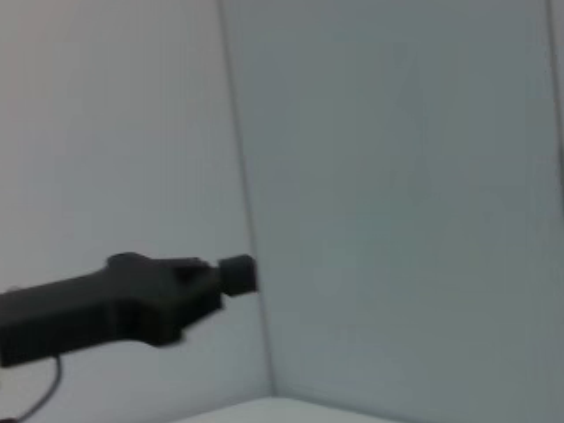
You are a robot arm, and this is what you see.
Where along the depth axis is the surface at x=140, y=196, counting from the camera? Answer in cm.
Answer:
97.1
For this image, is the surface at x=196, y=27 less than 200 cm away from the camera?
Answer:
Yes
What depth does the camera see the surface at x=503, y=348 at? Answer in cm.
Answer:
74.2
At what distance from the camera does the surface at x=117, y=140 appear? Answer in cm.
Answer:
96.2
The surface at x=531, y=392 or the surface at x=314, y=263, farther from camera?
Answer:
surface at x=314, y=263
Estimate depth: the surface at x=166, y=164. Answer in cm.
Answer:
98.5
